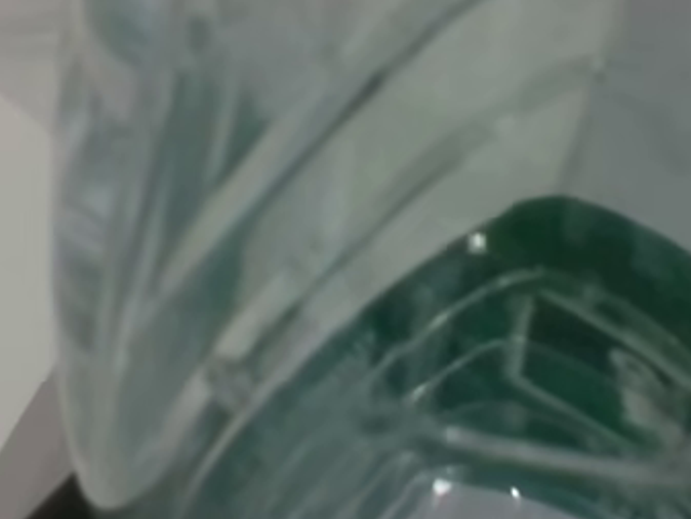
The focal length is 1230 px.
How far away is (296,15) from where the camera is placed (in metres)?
0.245

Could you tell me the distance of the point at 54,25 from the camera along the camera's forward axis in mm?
238

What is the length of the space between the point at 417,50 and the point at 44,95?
2.90 inches

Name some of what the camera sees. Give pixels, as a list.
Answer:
- bottle (466, 236)

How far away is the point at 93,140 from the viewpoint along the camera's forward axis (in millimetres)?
255

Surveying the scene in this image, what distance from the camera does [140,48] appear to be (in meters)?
0.247

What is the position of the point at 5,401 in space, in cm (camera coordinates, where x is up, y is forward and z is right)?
(-3.4, 31.1, -8.2)

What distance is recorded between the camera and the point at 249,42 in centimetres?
24.6

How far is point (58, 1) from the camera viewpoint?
0.234 m

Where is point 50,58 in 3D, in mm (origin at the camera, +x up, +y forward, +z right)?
(39, 243, -56)

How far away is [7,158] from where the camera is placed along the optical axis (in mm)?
253

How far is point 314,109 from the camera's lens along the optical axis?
0.247 metres

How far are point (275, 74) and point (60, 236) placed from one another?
0.203 feet
